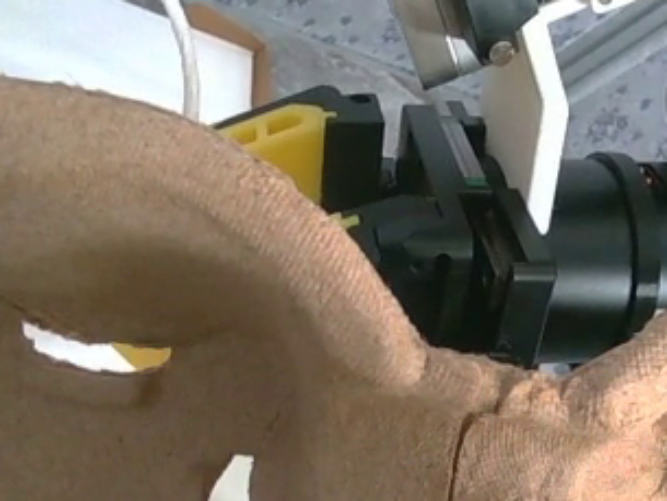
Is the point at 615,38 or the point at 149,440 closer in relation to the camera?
the point at 149,440

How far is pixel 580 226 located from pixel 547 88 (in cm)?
4.3

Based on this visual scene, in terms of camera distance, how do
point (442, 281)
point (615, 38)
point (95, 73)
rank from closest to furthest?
1. point (442, 281)
2. point (95, 73)
3. point (615, 38)

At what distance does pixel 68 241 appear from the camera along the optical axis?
0.081 metres

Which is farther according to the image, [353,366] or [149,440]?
[149,440]

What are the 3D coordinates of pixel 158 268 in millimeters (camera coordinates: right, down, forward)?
(-17, 2, 86)

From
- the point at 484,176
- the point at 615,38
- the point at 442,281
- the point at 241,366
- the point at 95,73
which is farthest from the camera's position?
the point at 615,38

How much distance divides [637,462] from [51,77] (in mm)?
488

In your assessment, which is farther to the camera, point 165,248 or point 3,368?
point 3,368

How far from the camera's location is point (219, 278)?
8.4 cm

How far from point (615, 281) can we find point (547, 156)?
4.1 cm

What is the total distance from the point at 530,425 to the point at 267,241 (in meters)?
0.030

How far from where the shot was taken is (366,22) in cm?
81.1

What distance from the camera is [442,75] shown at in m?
0.188

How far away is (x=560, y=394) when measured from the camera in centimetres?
7.9

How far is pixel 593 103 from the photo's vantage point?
2.993 feet

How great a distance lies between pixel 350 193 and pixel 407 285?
61 millimetres

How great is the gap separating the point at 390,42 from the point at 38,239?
2.601 feet

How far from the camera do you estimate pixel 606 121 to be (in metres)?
0.896

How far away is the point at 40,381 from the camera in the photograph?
0.359 ft

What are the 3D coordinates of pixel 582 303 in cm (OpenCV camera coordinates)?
(6.4, 1.3, 21.4)

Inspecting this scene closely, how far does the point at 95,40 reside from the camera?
22.34 inches

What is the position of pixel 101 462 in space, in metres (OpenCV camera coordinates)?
(-0.029, 0.027, 0.109)
